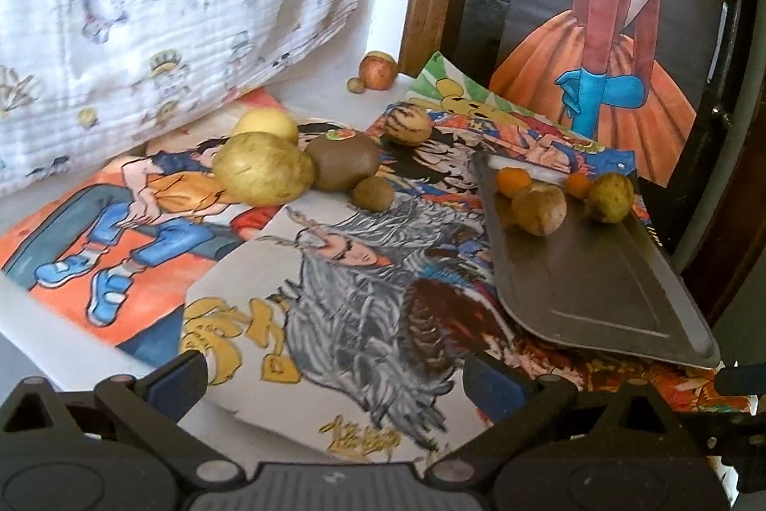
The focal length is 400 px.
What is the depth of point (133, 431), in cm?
6.7
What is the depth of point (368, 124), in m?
0.487
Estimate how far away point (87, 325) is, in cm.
17.4
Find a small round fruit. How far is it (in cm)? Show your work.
Position in the image: (372, 194)
Opposite edges: (355, 187), (393, 200)
Size in the image = sqrt((393 - 355)**2 + (200 - 187)**2) = 40 px
True size ~ 3.0 cm
Depth = focal length * true size / size in the image = 400 * 3.0 / 40 = 30.0 cm
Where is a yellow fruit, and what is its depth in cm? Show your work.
Position in the image: (273, 120)
Opposite edges: (239, 119), (297, 127)
Size in the image = sqrt((297 - 239)**2 + (127 - 119)**2) = 59 px
True size ~ 4.8 cm
Depth = focal length * true size / size in the image = 400 * 4.8 / 59 = 32.5 cm
